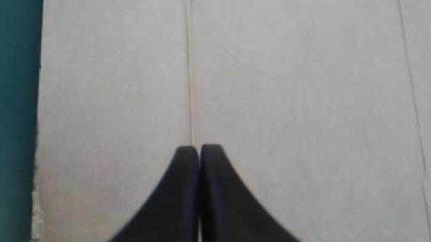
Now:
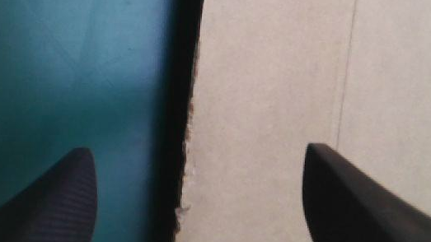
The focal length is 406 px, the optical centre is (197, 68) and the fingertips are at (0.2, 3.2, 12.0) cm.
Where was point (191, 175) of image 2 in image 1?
[40, 215]
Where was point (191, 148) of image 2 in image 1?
[38, 195]
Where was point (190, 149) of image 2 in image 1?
[37, 196]
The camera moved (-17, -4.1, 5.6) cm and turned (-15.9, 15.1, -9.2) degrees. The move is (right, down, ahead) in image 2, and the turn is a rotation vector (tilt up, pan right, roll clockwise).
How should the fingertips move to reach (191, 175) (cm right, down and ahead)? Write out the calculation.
In image 1: (40, 215)
Lens distortion: small
Corrected for the turn = (40, 215) rotated by (15.9, -15.1, 9.2) degrees = (-103, 71)
Parallax in x = -103 - 191 = -294 px
Pixels from centre = -103 - 197 = -300 px
Depth = (focal length * move right - pixels from centre * move ahead) / parallax = (406 * (-17) - (-300) * 5.6) / (-294) = (-6902 - (-1680)) / (-294) = -5222 / (-294) = 17.8 cm
Right of the camera = (x - centre x) * depth / focal length = (191 - 197) * 17.8 / 406 = -0.3 cm
Down from the camera = (y - centre y) * depth / focal length = (175 - 68) * 17.8 / 406 = 4.7 cm
Offset = (right, down, depth) - fingertips = (-0.3, 4.7, 17.8) - (0.2, 3.2, 12.0) = (-0.5, 1.5, 5.8) cm
Between the fingers? no
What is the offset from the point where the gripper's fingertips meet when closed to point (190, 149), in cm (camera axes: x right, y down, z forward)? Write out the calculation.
In image 1: (37, 196)
Lens distortion: small
Corrected for the turn = (37, 196) rotated by (15.9, -15.1, 9.2) degrees = (-106, 51)
Parallax in x = -106 - 190 = -296 px
Pixels from centre = -106 - 197 = -303 px
Depth = (focal length * move right - pixels from centre * move ahead) / parallax = (406 * (-17) - (-303) * 5.6) / (-296) = (-6902 - (-1696.8)) / (-296) = -5205.2 / (-296) = 17.6 cm
Right of the camera = (x - centre x) * depth / focal length = (190 - 197) * 17.6 / 406 = -0.3 cm
Down from the camera = (y - centre y) * depth / focal length = (149 - 68) * 17.6 / 406 = 3.5 cm
Offset = (right, down, depth) - fingertips = (-0.3, 3.5, 17.6) - (0.2, 3.2, 12.0) = (-0.5, 0.3, 5.6) cm
Between the fingers? no
